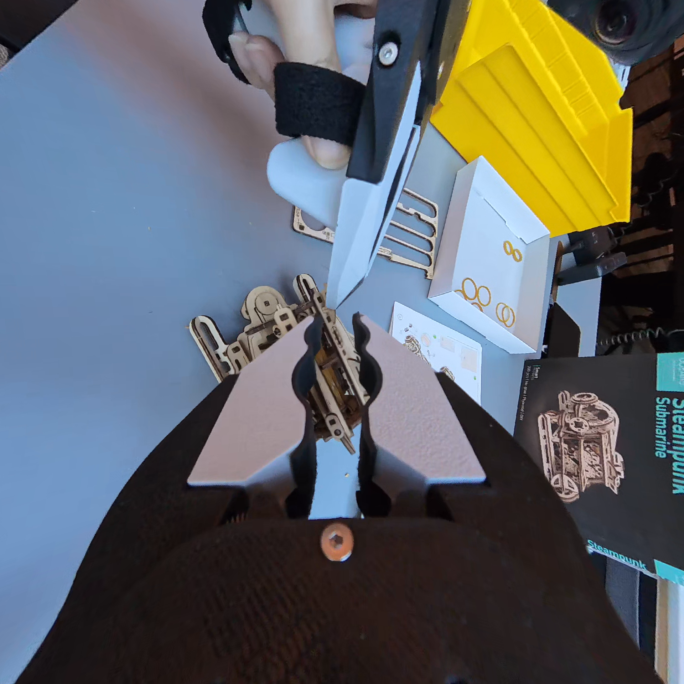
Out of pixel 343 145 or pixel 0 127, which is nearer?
pixel 343 145

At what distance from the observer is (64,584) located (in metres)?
0.154

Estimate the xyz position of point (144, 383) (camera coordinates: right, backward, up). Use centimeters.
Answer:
(-12.4, -18.0, -2.6)

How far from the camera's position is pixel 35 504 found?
15.1 centimetres

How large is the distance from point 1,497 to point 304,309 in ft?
0.592

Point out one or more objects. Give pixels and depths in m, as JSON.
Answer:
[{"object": "yellow bin", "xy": [537, 122], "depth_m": 0.305}, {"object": "model", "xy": [259, 333], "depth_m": 0.162}, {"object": "dark printed box", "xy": [600, 436], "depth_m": 0.302}]

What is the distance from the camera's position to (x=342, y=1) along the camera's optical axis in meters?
0.112

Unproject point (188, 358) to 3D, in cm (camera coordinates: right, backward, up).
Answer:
(-10.4, -19.4, -1.1)

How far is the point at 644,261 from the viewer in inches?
99.87

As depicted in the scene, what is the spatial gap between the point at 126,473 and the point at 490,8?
0.630m

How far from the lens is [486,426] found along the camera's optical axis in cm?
7.6

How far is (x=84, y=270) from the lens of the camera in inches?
6.70

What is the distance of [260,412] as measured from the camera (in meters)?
0.081

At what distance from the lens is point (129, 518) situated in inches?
2.26

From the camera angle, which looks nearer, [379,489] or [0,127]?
[0,127]

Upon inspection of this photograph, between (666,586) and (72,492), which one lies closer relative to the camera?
(72,492)

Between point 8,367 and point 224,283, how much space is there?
0.397 feet

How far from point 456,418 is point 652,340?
6.297ft
